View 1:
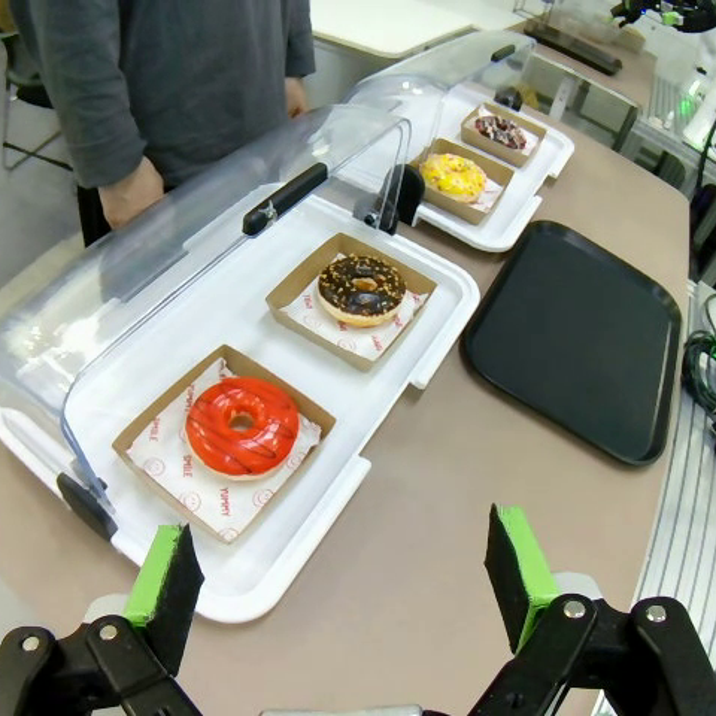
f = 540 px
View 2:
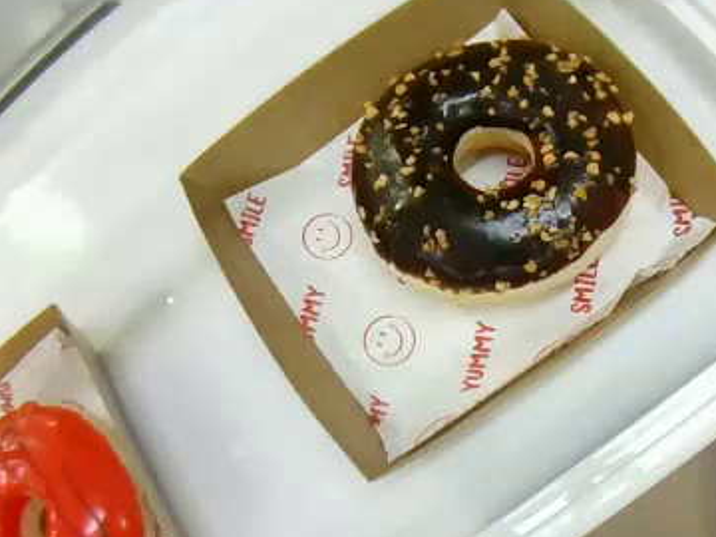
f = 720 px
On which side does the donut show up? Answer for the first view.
Left

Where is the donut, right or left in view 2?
Right

